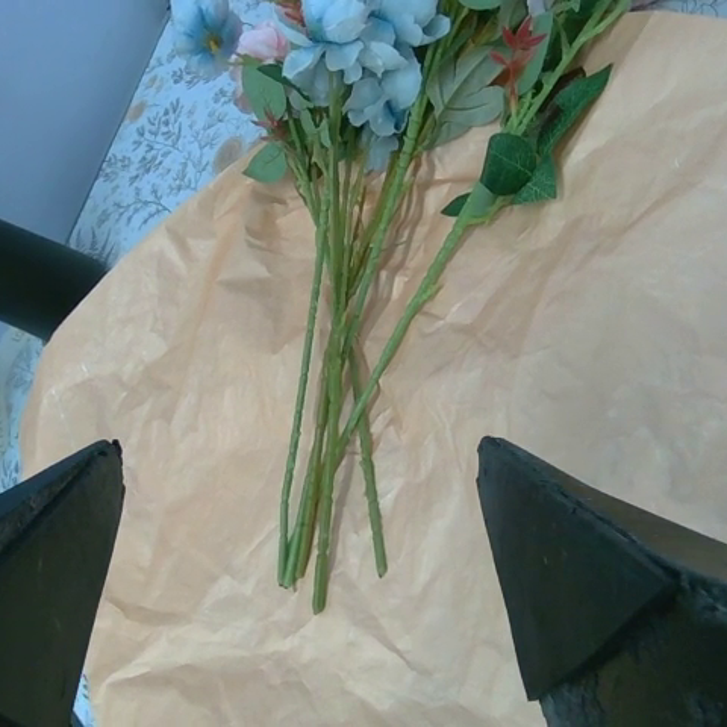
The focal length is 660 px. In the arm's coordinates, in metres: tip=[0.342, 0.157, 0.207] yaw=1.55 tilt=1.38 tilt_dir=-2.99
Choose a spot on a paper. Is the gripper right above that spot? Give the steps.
Paper: at (673, 329)
Where the gripper would land: (579, 553)
Offset right in the image ≈ 0.056 m
Offset up in the image ≈ 0.082 m
Image right, in the arm's axes = (cos(yaw), sin(yaw)) = (cos(1.55), sin(1.55)) = (0.021, 1.000)
Image up, in the arm's axes = (-sin(yaw), cos(yaw)) = (-1.000, 0.021)
Move = offset right * image right + offset up * image up = 0.056 * (0.021, 1.000) + 0.082 * (-1.000, 0.021) = (-0.081, 0.058) m
Target = tip + move = (0.342, 0.157) + (-0.081, 0.058) = (0.261, 0.215) m
Distance to move = sqrt((-0.081)^2 + 0.058^2) = 0.100 m
Lined up (within 0.02 m)? 0.100 >= 0.02, so no
